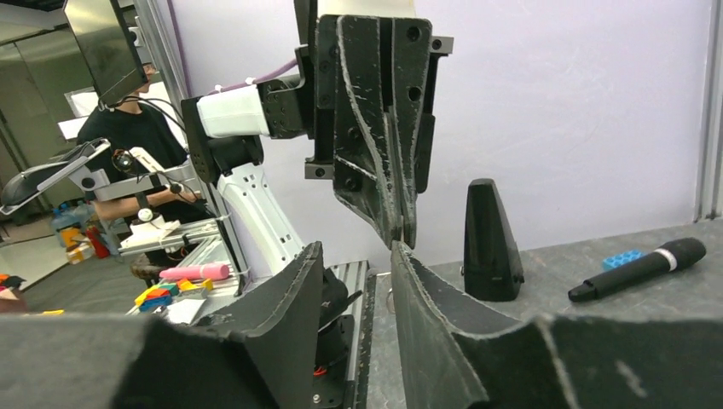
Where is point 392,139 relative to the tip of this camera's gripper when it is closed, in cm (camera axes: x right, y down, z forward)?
(1.7, -5.0, 3.1)

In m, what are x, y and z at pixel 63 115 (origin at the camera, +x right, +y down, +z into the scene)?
(-3.383, -1.034, 4.165)

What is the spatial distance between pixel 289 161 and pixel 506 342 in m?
0.785

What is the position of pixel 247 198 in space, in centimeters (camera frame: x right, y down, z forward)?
(-15.9, -1.1, 52.1)

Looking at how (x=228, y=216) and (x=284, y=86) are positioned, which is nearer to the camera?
(x=284, y=86)

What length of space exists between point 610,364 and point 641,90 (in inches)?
34.51

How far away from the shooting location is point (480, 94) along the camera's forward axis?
0.724 meters

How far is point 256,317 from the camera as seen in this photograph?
0.244 ft

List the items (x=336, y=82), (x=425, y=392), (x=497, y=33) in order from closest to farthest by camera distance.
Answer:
(x=425, y=392), (x=336, y=82), (x=497, y=33)

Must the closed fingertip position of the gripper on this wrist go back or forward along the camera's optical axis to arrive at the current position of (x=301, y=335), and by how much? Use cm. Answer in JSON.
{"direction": "back", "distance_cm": 6.4}

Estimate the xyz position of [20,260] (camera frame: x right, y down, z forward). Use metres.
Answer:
(-3.889, 0.623, 4.180)

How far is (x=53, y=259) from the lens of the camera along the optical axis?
4.013m

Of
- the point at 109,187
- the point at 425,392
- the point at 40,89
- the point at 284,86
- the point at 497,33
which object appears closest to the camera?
the point at 425,392

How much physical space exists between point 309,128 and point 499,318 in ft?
0.901

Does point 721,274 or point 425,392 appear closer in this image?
point 425,392

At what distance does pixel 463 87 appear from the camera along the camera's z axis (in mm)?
721

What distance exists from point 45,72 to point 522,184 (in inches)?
206.59

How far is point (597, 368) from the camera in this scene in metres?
0.031

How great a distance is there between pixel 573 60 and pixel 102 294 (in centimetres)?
351.9

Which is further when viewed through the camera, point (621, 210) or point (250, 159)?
point (621, 210)

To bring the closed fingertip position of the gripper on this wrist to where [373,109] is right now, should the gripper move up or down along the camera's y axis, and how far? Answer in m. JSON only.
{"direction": "up", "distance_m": 0.066}

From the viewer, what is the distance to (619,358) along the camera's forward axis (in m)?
0.032

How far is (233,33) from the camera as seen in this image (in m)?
0.720

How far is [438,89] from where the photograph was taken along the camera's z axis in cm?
72.6

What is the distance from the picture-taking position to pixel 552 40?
68.2 centimetres

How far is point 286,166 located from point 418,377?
29.79 inches

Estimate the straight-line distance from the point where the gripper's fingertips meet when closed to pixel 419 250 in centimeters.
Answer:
71.7
